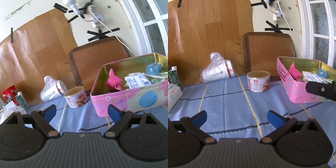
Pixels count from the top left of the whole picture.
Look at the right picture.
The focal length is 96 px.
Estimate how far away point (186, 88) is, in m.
0.438
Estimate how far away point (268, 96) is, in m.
0.302
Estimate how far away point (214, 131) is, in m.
0.203
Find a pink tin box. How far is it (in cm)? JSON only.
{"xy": [293, 90], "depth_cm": 24.4}
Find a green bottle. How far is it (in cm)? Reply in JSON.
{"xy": [174, 76], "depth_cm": 39.0}
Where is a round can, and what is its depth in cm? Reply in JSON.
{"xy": [258, 81], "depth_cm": 31.2}
